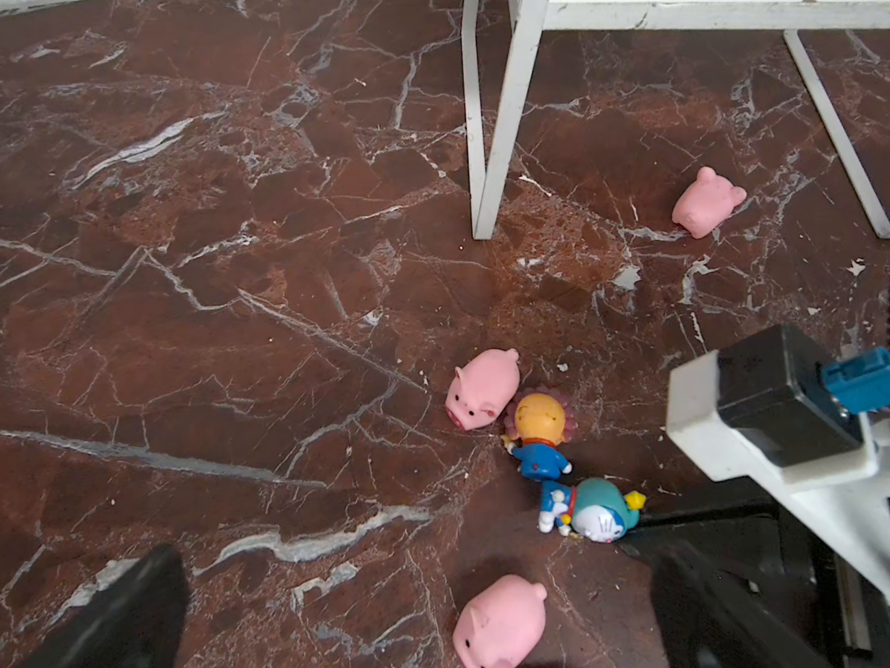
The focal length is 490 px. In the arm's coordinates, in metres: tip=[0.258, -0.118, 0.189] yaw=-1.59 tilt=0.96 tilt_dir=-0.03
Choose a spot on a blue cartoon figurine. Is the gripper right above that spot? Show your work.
Blue cartoon figurine: pixel (592, 511)
Where the gripper would land: (411, 577)
Offset right in the picture ≈ 0.089 m
Offset up in the picture ≈ 0.026 m
Picture right, in the arm's axes = (cos(yaw), sin(yaw)) = (cos(-1.59), sin(-1.59)) = (-0.019, -1.000)
Picture up, in the arm's axes = (-sin(yaw), cos(yaw)) = (1.000, -0.019)
Move = offset right × picture right + offset up × picture up = 0.089 × (-0.019, -1.000) + 0.026 × (1.000, -0.019) = (0.024, -0.089) m
Target = tip + move = (0.258, -0.118) + (0.024, -0.089) = (0.282, -0.207) m
Length of the move = √(0.024² + (-0.089)²) = 0.092 m
Lined up (within 0.02 m)? 0.092 ≥ 0.02, so no
